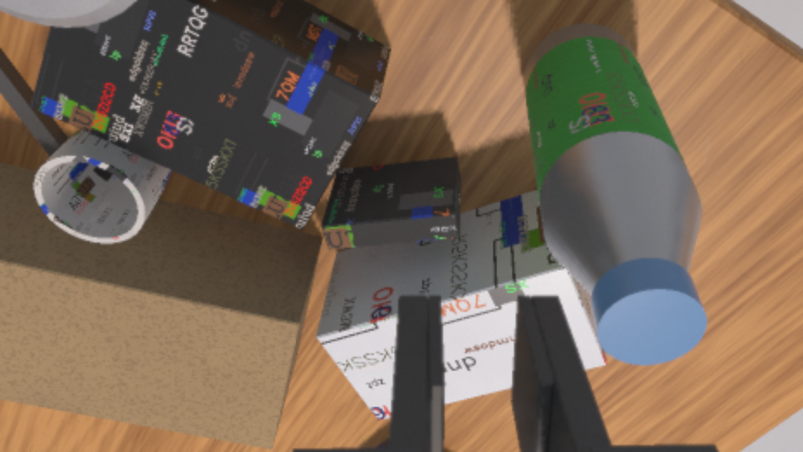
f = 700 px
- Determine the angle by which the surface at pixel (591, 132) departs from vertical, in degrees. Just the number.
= 0
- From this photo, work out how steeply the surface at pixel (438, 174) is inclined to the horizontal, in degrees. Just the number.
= 90
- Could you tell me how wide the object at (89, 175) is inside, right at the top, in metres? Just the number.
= 0.040
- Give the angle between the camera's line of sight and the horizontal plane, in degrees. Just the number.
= 52
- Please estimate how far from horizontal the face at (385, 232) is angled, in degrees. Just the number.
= 0
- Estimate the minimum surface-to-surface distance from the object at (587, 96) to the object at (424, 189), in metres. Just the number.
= 0.045
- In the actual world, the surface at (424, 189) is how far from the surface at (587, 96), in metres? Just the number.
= 0.102
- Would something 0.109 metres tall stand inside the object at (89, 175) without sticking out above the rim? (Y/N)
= N
